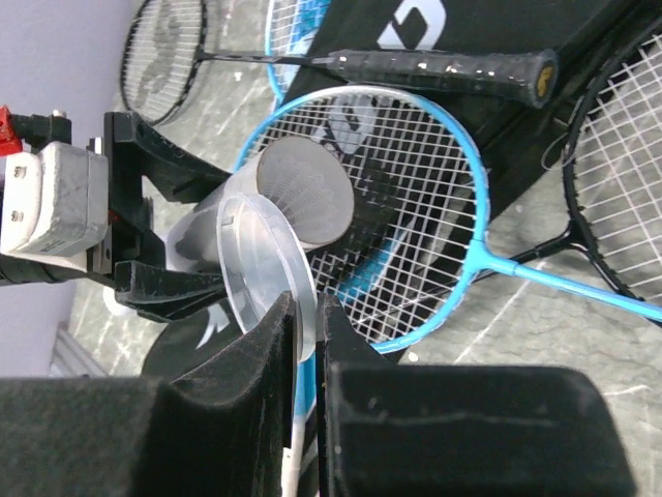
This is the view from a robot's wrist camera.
how far is the spot at pixel x=543, y=122 from the spot at pixel x=305, y=134 in real life
[A] 6.5 cm [B] 19.3 cm [C] 11.2 cm [D] 33.3 cm
Answer:
B
Determine whether the spot at pixel x=87, y=208 is positioned farther from the camera than the spot at pixel x=281, y=150.
[A] Yes [B] No
Answer:
B
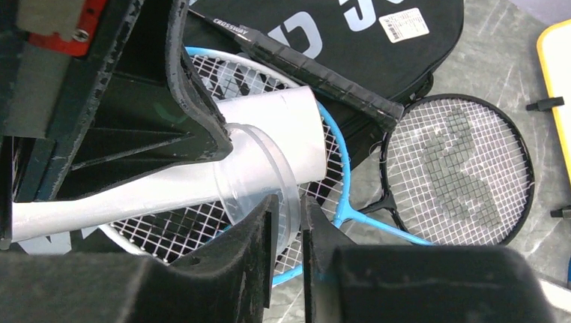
how far is the spot at pixel x=307, y=111 from the spot at pixel x=44, y=117 in real life
[A] 22.2 cm [B] 8.9 cm [C] 35.0 cm [D] 14.1 cm
Answer:
D
Determine whether the spot at pixel x=408, y=94 is positioned farther from the camera than the spot at pixel x=467, y=2.
[A] No [B] Yes
Answer:
A
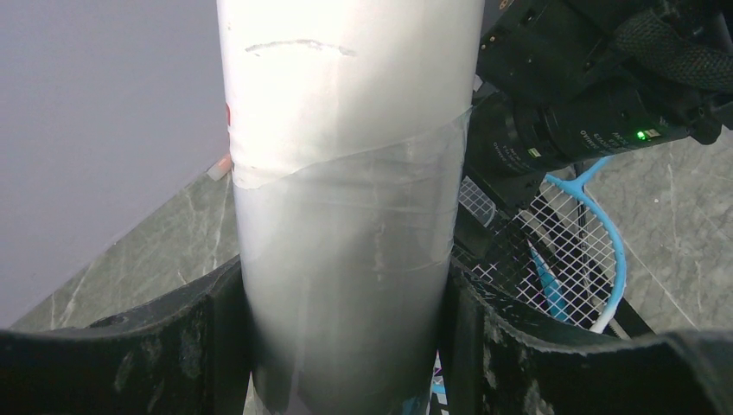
how far is the spot at pixel x=297, y=371 from the spot at pixel x=303, y=302 in real life
Answer:
2.2 cm
Determine whether the spot at pixel x=297, y=371 is positioned farther from the camera than the spot at pixel x=707, y=238.
[A] No [B] Yes
Answer:
A
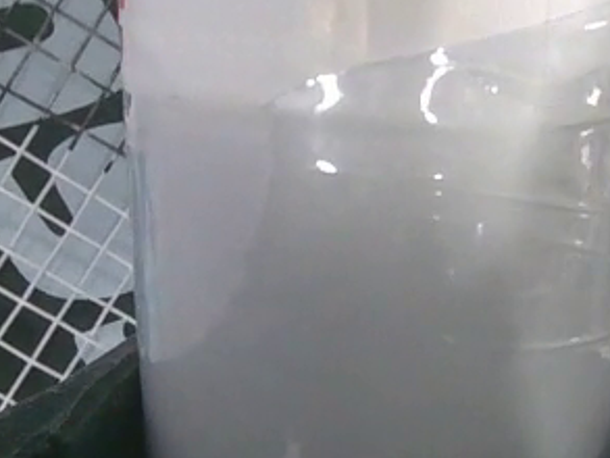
how far is the spot at pixel x=459, y=153 from the spot at pixel x=46, y=100 in real life
[A] 13.8 cm [B] 8.4 cm
Answer:
A
